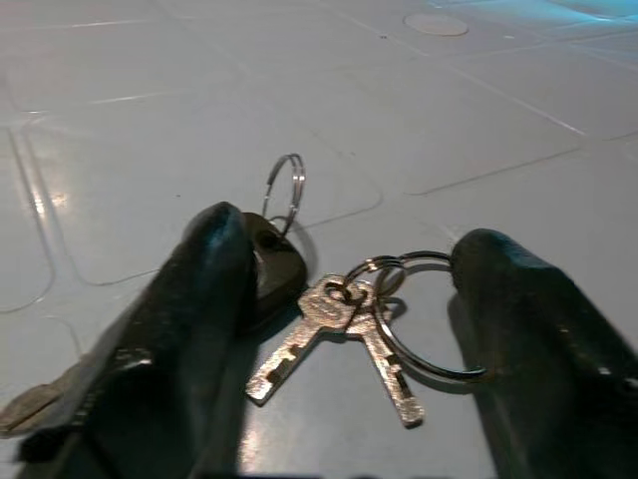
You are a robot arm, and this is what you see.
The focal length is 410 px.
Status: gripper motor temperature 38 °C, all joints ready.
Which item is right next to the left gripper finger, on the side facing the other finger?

The dark fob is next to the left gripper finger.

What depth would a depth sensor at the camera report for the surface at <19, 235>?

4.6 in

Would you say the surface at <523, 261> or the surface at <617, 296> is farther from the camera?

The surface at <617, 296>

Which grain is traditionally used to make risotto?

Rice, such as arborio

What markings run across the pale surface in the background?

Thin lines, some straight and some curved

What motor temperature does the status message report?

The gripper motor temperature is 38 °C.

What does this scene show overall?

Two dark gripper fingers reach over a pale, glossy surface with metal keys on a ring between them. A dark fob with its own small ring is by the left finger, and part of a brownish object shows at the left edge. A patch of blue light falls on the surface at the top right.

